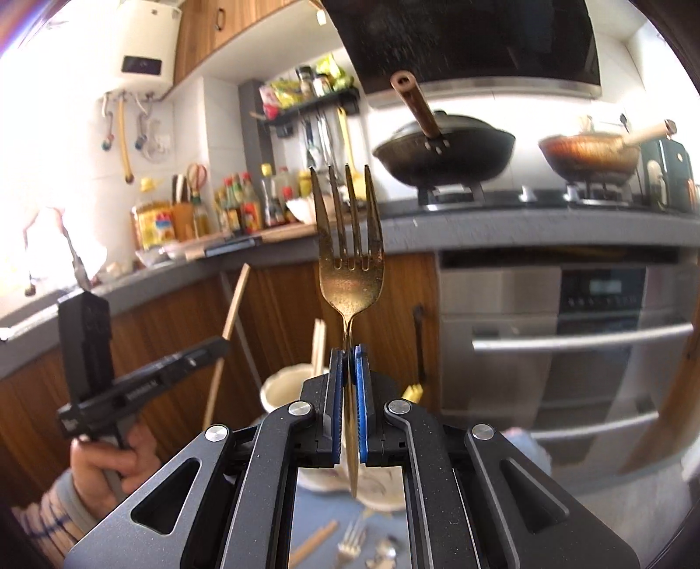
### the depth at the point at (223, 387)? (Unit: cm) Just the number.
57.0

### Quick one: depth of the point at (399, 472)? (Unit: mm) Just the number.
207

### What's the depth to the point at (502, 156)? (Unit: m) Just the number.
0.466

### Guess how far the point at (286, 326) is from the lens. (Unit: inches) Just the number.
22.1

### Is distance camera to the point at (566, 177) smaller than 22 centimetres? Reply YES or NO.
NO

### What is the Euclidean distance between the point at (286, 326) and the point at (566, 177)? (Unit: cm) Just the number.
79.3

